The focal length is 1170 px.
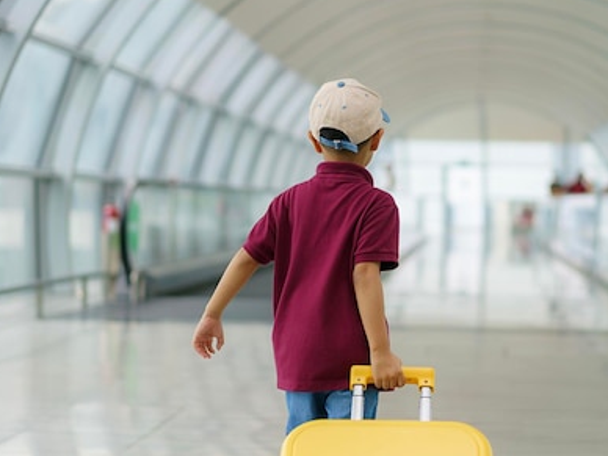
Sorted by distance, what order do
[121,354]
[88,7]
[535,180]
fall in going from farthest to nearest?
1. [535,180]
2. [88,7]
3. [121,354]

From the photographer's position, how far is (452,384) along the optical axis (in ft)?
29.4

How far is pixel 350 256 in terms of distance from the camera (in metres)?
3.55

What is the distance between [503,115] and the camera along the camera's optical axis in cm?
5453

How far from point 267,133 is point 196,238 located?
574 inches

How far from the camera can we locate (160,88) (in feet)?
71.7

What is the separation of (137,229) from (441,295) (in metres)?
4.68

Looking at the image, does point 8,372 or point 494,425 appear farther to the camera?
point 8,372

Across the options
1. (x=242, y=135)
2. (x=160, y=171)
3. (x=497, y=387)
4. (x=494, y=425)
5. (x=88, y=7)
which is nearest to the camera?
(x=494, y=425)

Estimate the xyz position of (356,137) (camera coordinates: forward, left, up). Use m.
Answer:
(3.56, -0.16, 0.28)

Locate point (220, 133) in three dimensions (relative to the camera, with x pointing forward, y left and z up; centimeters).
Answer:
(2960, 211, 237)

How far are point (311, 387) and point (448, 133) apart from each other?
52370mm

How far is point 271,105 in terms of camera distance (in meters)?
33.1

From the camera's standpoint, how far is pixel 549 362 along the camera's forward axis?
10315mm

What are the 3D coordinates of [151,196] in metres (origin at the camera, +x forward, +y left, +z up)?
(17.71, 2.29, 0.47)

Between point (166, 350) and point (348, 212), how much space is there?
24.6 ft

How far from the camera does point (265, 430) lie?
7060 millimetres

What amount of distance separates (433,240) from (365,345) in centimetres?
4145

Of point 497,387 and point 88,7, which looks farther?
point 88,7

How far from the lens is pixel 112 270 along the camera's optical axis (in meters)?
16.5

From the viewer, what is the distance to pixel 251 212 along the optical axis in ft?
86.9

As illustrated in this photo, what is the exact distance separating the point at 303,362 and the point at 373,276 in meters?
0.35

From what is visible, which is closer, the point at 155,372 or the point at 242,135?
the point at 155,372
